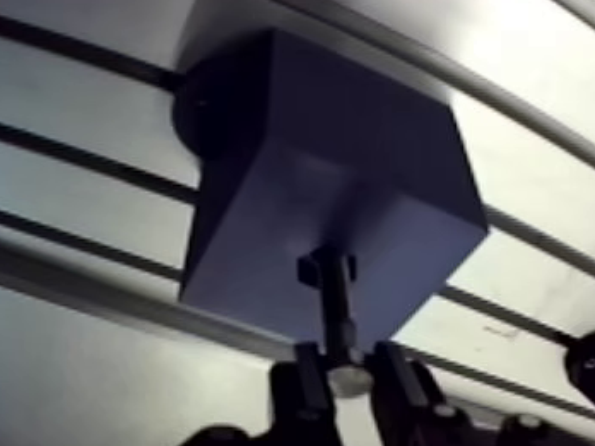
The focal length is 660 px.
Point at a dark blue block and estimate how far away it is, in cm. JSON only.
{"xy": [335, 168], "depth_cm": 17.4}
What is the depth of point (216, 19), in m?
0.21
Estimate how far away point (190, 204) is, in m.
0.28
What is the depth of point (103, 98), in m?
0.24
